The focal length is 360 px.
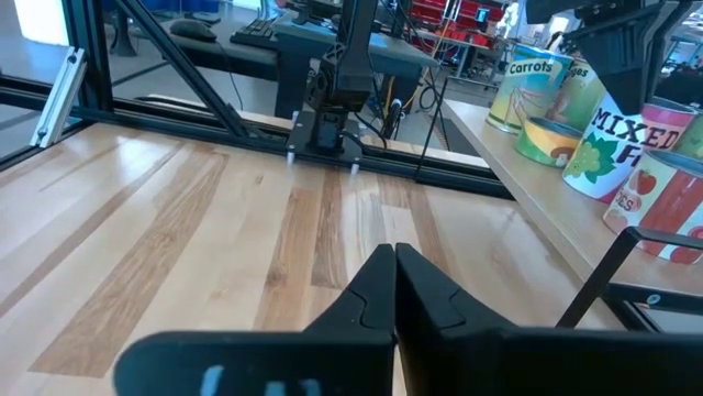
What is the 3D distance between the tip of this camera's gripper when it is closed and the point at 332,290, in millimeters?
259

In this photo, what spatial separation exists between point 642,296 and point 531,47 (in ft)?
1.05

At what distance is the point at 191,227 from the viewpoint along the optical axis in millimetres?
393

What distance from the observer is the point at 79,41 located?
1.604ft

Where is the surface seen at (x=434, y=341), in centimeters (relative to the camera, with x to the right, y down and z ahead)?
(1.4, 2.5, 6.2)

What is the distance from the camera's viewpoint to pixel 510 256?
47.7 cm

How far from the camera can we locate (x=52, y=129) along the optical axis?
46.4 cm

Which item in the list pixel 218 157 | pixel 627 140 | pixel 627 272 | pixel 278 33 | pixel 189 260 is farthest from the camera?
pixel 278 33

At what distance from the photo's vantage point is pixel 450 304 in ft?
0.22

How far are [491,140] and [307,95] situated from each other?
30.4cm

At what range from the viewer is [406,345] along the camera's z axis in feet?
0.27

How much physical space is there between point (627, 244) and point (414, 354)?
17.7 centimetres

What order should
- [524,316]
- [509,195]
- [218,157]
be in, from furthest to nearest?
1. [509,195]
2. [218,157]
3. [524,316]

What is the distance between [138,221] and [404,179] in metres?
0.40

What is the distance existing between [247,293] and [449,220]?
31.7cm

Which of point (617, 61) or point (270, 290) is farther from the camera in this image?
point (270, 290)

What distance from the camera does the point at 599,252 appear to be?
0.23 metres

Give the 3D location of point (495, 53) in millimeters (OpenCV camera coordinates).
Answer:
(1641, -1714, 4091)

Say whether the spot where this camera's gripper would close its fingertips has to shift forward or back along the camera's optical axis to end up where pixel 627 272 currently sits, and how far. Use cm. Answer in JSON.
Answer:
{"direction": "forward", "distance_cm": 10.4}

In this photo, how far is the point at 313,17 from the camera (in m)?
1.04

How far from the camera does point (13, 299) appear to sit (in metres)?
0.27

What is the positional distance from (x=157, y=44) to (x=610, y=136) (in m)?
0.58

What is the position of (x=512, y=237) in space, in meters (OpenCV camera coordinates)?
(0.234, 0.056, 0.525)

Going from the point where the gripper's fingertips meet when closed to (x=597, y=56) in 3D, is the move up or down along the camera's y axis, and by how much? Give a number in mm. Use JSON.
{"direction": "up", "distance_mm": 129}

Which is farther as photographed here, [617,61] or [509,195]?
[509,195]

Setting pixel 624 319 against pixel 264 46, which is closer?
pixel 624 319

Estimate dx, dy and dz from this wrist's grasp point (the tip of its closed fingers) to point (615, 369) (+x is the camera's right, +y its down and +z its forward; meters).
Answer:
(0.015, -0.002, -0.075)
